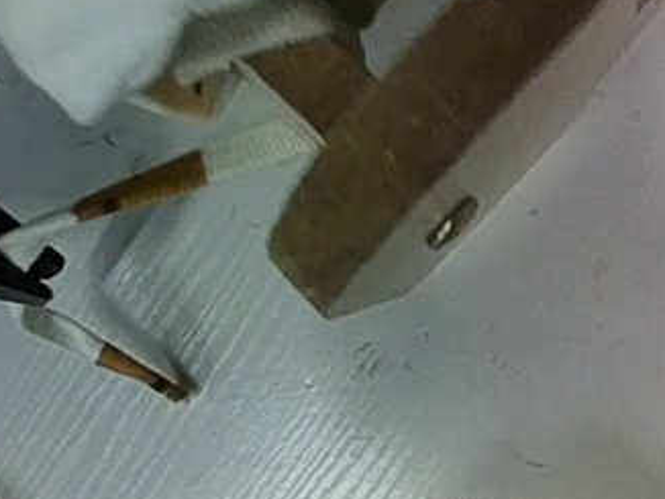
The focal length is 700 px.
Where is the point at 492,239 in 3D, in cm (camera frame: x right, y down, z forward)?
(5.0, -0.3, 21.5)

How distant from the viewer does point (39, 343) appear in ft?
0.807

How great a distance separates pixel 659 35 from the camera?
0.676 feet

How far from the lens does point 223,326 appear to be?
0.759 ft

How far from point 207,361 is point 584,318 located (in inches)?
4.86

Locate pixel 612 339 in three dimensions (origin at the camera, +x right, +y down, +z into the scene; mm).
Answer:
(87, 28, 206)

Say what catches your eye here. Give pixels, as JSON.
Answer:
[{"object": "light-wood pet bed", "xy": [586, 21]}]

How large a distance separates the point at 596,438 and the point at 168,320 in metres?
0.147

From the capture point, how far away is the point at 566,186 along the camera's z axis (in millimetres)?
211

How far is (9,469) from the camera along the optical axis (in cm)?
24.7

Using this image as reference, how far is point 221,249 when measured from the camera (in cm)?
23.3

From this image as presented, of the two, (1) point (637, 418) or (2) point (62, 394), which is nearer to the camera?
(1) point (637, 418)

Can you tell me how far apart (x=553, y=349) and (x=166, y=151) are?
0.146 metres

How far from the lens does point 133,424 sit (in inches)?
9.31

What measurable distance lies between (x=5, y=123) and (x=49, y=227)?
0.381ft

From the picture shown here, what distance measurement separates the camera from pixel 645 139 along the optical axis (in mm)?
206
